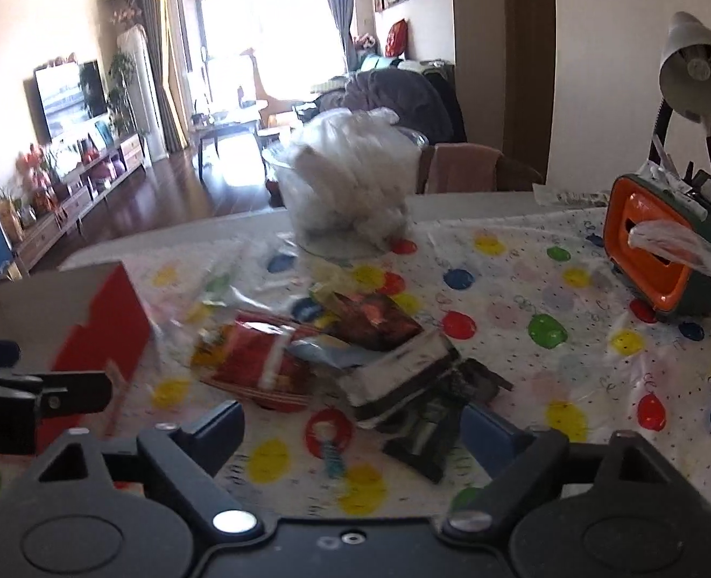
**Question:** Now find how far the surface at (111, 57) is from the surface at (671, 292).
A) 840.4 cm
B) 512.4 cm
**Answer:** B)

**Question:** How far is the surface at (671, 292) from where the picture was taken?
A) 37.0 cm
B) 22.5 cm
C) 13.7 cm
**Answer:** A)

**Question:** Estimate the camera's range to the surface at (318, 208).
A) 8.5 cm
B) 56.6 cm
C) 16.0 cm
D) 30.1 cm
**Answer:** B)

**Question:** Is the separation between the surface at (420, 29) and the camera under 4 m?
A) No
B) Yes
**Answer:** B)

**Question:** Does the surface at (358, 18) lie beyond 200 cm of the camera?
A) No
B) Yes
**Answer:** B)

